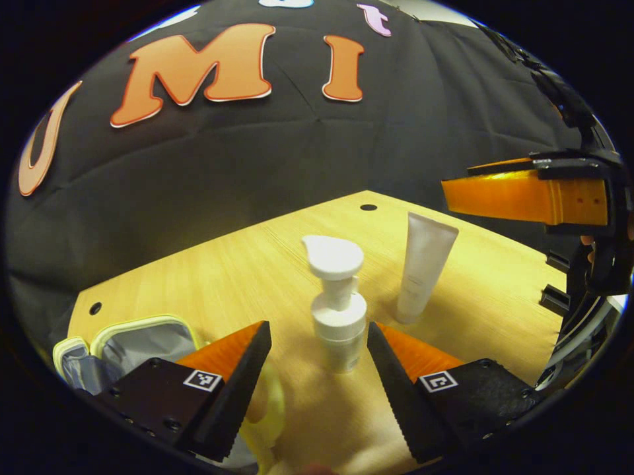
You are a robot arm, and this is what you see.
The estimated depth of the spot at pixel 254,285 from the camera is 15.1 inches.
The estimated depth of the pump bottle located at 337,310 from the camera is 5.8 inches.
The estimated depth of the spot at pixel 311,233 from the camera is 21.5 inches.
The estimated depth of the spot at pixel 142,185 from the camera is 14.1 inches.
